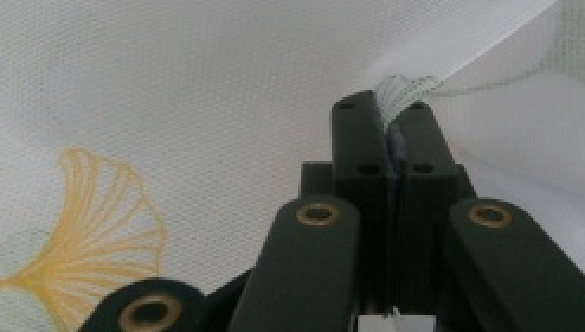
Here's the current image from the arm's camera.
Seen from the camera, the cloth at [195, 17] lies at a depth of 0.15 meters.
The range from the camera to the surface at [169, 214] is 0.15 meters.
The surface at [76, 133] sits 0.16 meters from the camera.
From the lens, the surface at [571, 195] is about 0.14 meters away.
The depth of the surface at [536, 34] is 0.14 meters.
